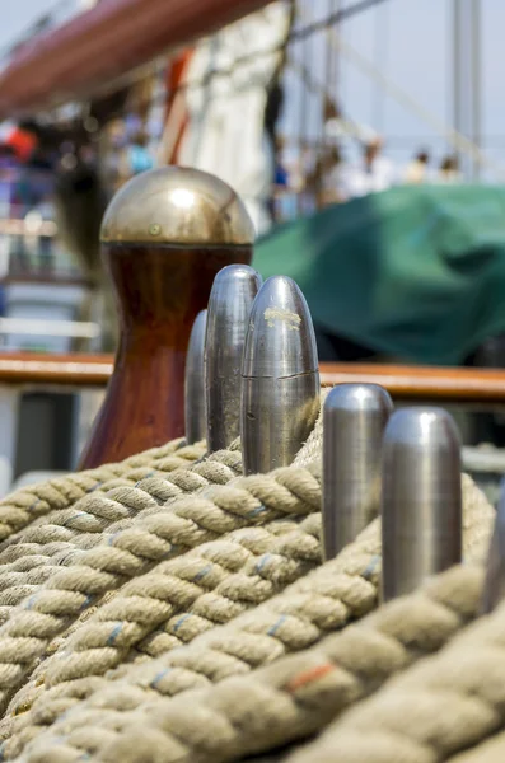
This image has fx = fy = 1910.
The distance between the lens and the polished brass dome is 5.8 ft.
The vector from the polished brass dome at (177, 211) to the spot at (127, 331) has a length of 0.5 ft.
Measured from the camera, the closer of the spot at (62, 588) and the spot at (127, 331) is the spot at (62, 588).
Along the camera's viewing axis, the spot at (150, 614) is 4.3 ft out.
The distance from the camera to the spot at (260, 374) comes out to 4.6 ft.
